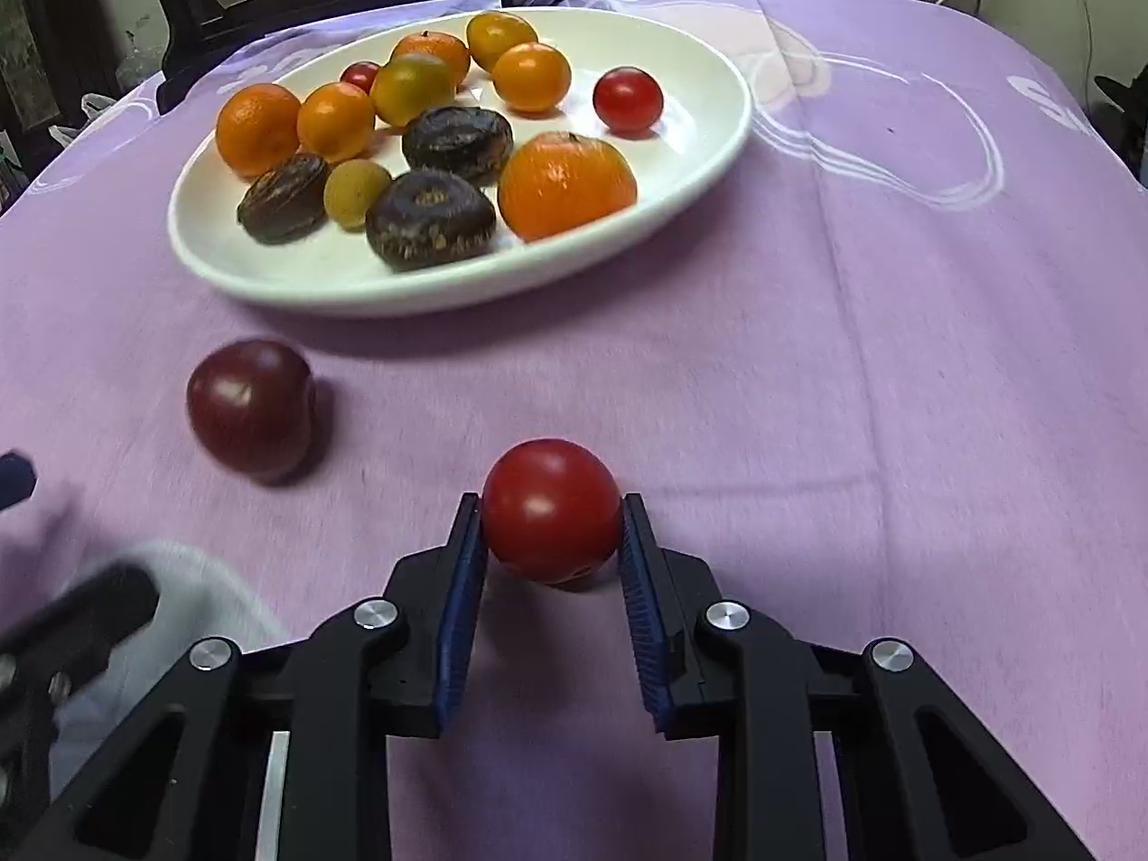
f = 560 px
* **grip width for the red tomato at column 547, row 502:** 28 millimeters
* **camera-nearest of the dark wrinkled fruit at column 426, row 217 and the white plate:** the dark wrinkled fruit
* **measured depth of the red tomato at column 547, row 502:** 104 millimeters
